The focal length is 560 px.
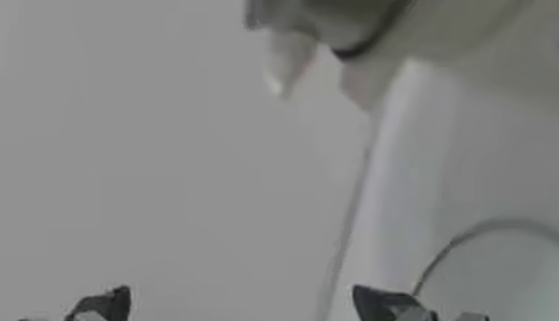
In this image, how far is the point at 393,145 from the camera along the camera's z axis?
0.66m

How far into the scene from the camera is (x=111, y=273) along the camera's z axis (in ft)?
2.25

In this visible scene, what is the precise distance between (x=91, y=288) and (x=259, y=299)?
0.22 metres

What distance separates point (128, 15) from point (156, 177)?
200 millimetres

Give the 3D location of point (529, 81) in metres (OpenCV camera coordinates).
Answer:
(0.152, -0.048, 0.362)

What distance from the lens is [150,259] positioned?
27.29 inches

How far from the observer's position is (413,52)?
1.149ft

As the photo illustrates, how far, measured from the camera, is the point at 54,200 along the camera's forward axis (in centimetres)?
66.2

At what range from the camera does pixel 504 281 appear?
0.41m

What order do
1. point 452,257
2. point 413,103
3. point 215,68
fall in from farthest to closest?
1. point 215,68
2. point 413,103
3. point 452,257

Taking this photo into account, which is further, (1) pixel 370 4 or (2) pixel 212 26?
(2) pixel 212 26

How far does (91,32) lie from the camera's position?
2.133ft

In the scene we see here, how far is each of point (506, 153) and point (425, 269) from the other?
13.3 cm

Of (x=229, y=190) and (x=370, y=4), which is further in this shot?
(x=229, y=190)

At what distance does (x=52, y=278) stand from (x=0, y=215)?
0.334ft

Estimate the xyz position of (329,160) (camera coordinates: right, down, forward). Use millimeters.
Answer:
(62, 0, 727)

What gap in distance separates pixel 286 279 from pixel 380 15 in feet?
1.57

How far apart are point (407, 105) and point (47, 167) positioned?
1.423ft

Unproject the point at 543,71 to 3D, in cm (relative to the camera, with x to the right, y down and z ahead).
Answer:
(15.2, -5.2, 34.6)

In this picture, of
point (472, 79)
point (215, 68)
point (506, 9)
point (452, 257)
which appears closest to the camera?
point (506, 9)

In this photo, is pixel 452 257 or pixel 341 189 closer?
pixel 452 257

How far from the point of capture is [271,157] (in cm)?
71.1

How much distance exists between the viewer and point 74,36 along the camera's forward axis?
0.65 meters
